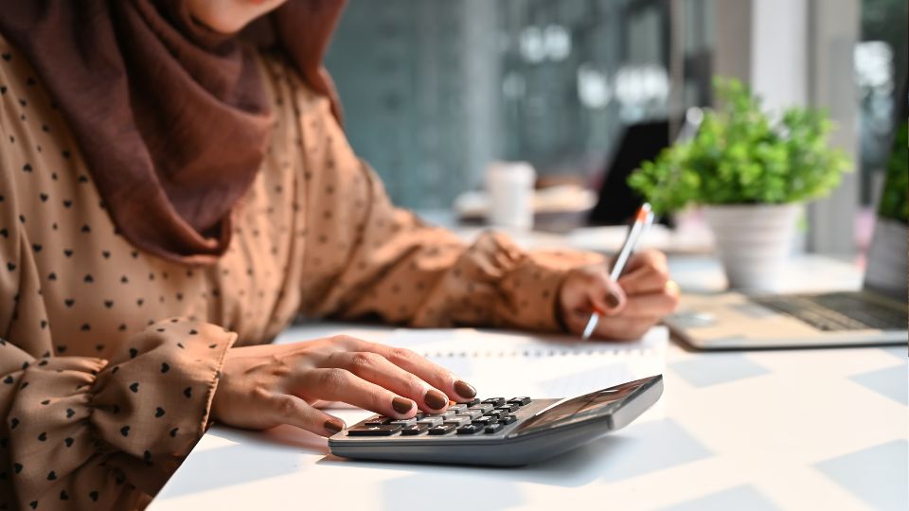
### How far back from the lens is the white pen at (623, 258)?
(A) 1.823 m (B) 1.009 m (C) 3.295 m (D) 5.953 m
(B) 1.009 m

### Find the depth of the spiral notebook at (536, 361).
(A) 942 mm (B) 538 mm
(A) 942 mm

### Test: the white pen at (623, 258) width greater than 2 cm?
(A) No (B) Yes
(A) No

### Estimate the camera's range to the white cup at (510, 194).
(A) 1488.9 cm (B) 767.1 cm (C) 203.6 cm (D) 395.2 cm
(C) 203.6 cm

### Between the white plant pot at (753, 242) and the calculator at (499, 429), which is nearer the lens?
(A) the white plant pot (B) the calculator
(B) the calculator

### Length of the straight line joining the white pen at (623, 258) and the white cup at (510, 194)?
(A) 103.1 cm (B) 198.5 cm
(A) 103.1 cm

